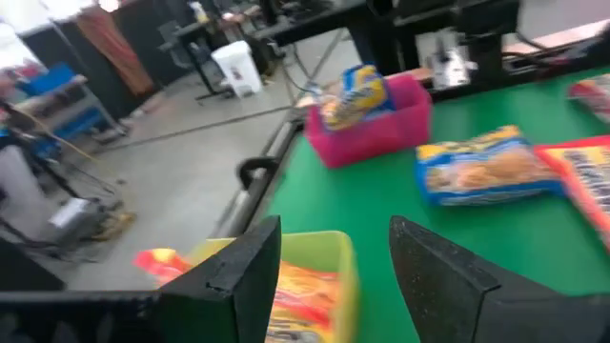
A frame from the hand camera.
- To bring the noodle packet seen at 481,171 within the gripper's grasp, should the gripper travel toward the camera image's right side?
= yes
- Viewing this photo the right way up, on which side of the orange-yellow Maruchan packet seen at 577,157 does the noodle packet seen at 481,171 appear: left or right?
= left
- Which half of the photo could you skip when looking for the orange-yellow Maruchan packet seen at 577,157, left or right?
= left
